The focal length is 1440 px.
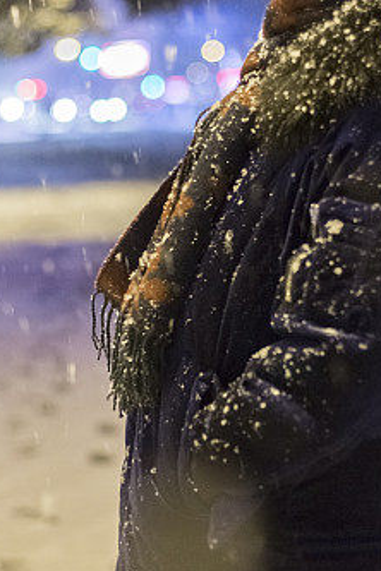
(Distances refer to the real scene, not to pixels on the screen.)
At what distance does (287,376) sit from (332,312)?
10 cm

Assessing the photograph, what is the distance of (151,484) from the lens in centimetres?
213

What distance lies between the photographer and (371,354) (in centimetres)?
187

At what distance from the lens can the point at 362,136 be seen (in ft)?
6.33

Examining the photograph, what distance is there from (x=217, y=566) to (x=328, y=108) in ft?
2.23

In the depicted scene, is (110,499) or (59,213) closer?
(110,499)

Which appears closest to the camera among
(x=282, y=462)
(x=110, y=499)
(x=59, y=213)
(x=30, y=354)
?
(x=282, y=462)

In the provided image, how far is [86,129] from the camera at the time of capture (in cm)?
7412

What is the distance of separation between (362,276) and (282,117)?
273 mm

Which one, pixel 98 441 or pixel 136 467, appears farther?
pixel 98 441

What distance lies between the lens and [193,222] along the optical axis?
2074 mm

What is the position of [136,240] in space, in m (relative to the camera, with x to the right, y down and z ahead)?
(-0.09, -0.07, 2.37)

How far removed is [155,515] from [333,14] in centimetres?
78

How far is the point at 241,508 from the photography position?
1.98m

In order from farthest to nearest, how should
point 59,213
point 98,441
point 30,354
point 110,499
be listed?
1. point 59,213
2. point 30,354
3. point 98,441
4. point 110,499

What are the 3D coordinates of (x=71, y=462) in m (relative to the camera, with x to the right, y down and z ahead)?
(-0.55, 0.81, 6.66)

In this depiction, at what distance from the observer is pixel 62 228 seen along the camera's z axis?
61.6 feet

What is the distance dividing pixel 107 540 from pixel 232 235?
354 centimetres

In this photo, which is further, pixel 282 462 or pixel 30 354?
pixel 30 354

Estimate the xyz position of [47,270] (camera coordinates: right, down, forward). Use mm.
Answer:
(-1414, -154, 14268)

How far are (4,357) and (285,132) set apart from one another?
765cm

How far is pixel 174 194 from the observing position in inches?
88.2

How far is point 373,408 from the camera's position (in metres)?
1.91
